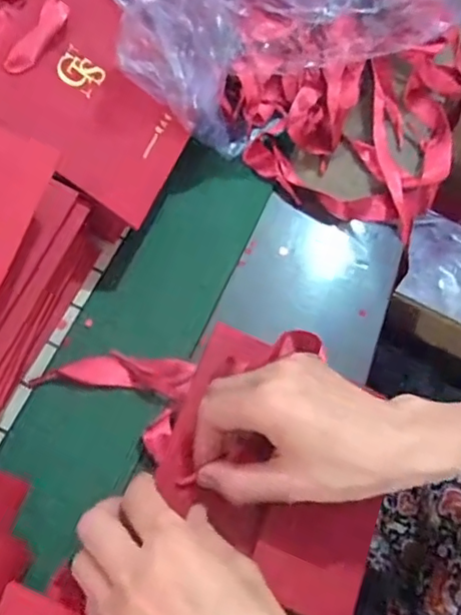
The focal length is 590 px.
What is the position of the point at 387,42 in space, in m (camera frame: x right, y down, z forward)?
(0.114, -0.193, 0.416)

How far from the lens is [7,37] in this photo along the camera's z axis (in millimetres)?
356

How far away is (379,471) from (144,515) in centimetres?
12.3

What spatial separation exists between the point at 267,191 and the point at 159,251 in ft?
0.32

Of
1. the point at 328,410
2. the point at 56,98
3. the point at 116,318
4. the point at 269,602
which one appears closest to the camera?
the point at 269,602

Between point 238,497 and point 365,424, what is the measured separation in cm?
8.1

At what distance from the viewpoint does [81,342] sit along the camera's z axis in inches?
16.40

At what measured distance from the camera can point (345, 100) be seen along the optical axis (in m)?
0.48

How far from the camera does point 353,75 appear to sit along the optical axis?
45.5 cm

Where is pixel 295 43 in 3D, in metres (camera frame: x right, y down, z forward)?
(0.050, -0.204, 0.437)

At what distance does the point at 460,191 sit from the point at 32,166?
691 millimetres

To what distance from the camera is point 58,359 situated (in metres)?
0.41

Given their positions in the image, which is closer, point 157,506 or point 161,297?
point 157,506

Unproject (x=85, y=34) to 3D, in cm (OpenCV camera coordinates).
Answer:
(-9.9, -18.6, 37.9)

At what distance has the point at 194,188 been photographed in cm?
44.4

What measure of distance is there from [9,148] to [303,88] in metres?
0.23

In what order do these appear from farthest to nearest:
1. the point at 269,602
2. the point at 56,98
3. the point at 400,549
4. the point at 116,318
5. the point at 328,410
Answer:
the point at 400,549 → the point at 116,318 → the point at 56,98 → the point at 328,410 → the point at 269,602

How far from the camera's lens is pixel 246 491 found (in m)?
0.34

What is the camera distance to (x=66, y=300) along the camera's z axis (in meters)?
0.41

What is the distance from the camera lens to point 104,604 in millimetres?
289

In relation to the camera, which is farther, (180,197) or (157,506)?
(180,197)

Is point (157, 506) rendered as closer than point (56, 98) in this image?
Yes

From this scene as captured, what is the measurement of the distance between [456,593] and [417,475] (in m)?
0.19
